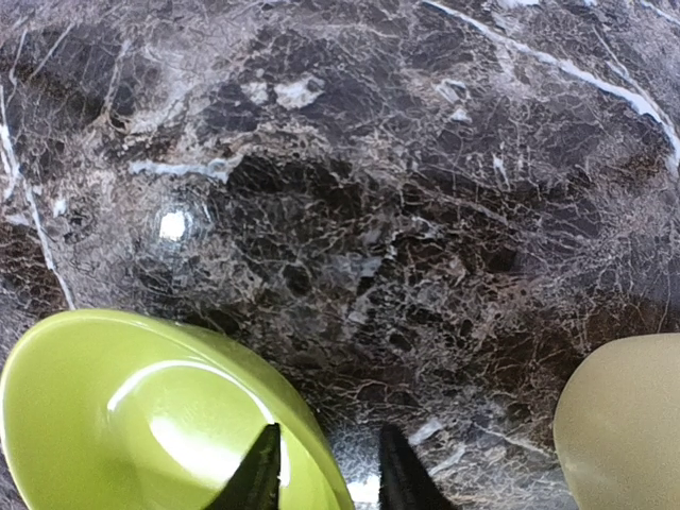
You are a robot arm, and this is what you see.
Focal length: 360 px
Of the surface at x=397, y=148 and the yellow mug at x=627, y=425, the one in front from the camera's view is the yellow mug at x=627, y=425.
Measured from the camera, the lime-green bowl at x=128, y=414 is 4 inches away.
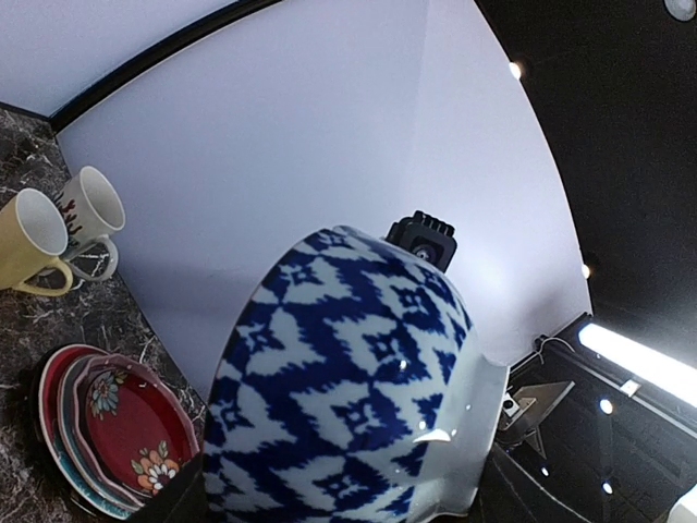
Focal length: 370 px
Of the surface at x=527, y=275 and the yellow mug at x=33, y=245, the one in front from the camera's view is the yellow mug at x=33, y=245.
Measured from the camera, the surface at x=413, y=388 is 3 inches away.
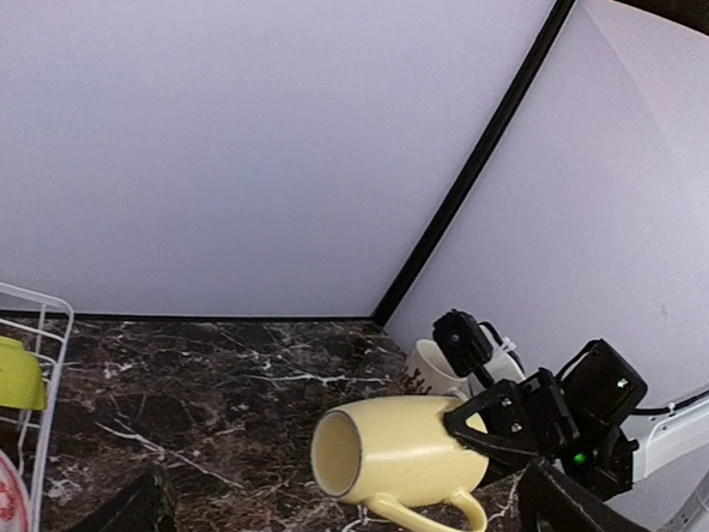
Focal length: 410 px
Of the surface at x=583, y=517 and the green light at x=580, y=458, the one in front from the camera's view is the surface at x=583, y=517.
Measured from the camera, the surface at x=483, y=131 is 34 inches away.
